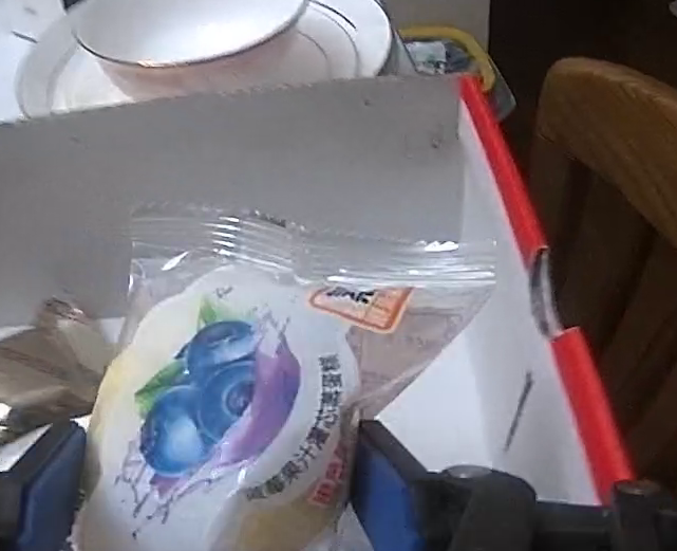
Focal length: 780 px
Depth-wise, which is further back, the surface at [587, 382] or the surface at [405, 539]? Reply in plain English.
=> Looks like the surface at [587, 382].
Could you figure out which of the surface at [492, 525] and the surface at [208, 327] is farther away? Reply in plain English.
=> Farther: the surface at [208, 327]
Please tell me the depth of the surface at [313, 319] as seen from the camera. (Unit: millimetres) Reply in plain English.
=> Close to 131 millimetres.
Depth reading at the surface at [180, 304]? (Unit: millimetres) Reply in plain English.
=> 136 millimetres from the camera.
